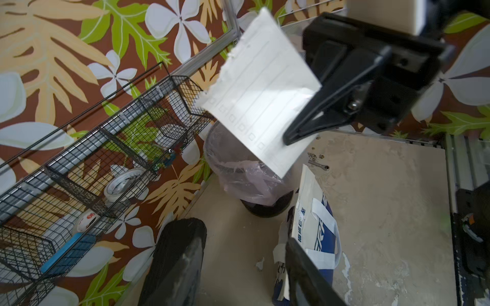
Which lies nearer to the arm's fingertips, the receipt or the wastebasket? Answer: The receipt.
